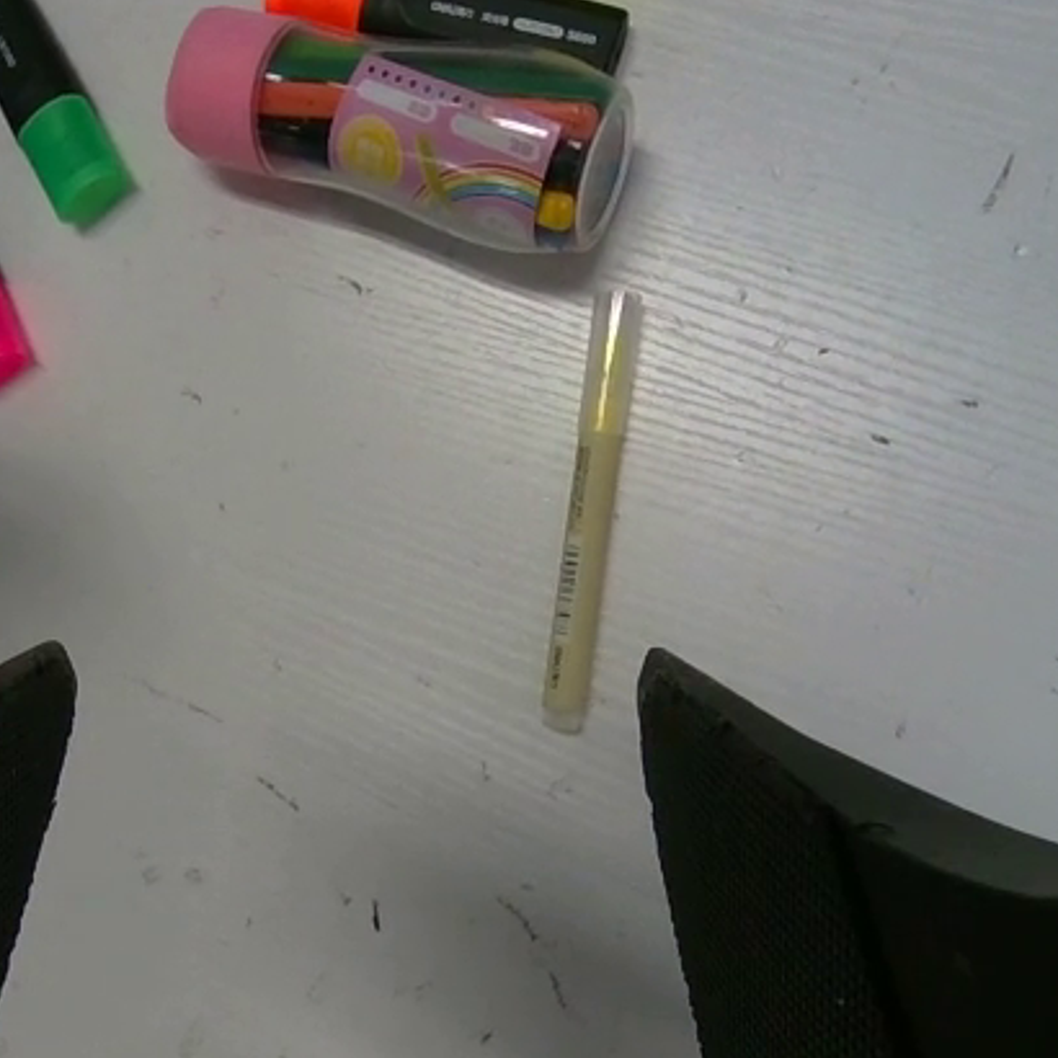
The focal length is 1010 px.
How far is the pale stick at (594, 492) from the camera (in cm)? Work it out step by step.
Actual size ≈ 12.1 cm
Edge pixels: (563, 731), (621, 289)
Size in pixels = √((621 - 563)² + (731 - 289)²) = 446 px
Depth = focal length × actual size / size in pixels = 1010 × 12.1 / 446 = 27.4 cm
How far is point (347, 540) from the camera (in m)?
0.300
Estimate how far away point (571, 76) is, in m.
0.242
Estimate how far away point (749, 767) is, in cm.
10.3
